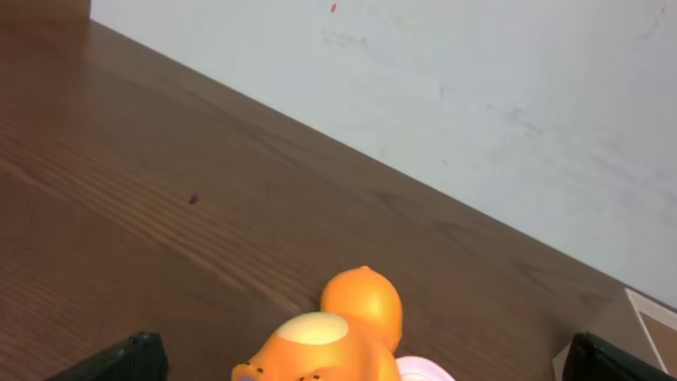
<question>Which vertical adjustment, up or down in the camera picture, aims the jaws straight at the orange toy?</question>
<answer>Down.</answer>
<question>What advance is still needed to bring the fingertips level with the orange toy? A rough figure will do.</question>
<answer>0.08 meters.</answer>
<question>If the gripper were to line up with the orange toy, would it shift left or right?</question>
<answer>Left.</answer>
